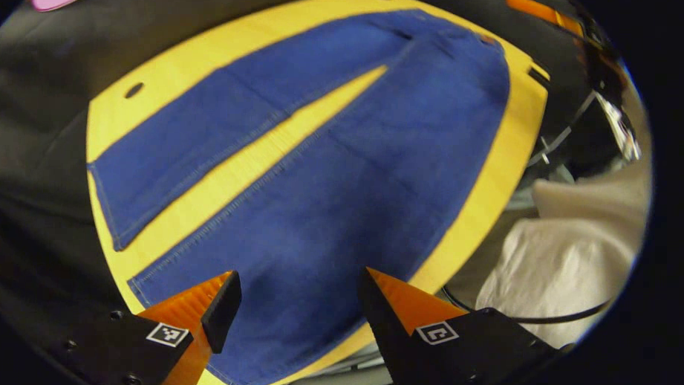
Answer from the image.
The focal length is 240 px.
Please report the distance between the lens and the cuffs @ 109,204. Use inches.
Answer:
roughly 7.7 inches
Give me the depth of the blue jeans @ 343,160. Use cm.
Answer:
roughly 25.1 centimeters
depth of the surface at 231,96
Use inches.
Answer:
roughly 11.1 inches
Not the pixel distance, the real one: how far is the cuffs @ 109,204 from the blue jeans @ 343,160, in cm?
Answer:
roughly 30.7 centimeters
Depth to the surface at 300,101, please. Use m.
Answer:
roughly 0.287 meters
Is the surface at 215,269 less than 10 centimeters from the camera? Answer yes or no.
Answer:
no
